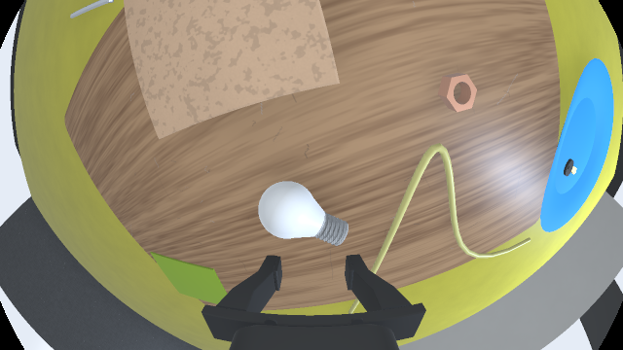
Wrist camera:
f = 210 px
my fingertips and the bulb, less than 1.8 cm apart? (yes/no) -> no
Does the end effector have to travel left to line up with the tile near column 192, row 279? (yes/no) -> yes
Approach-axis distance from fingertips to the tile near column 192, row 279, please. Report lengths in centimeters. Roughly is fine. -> 6 cm
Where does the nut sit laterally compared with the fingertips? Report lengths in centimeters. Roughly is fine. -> right: 9 cm
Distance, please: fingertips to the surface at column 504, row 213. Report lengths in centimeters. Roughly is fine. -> 18 cm
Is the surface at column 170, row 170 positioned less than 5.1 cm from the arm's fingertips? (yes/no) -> no
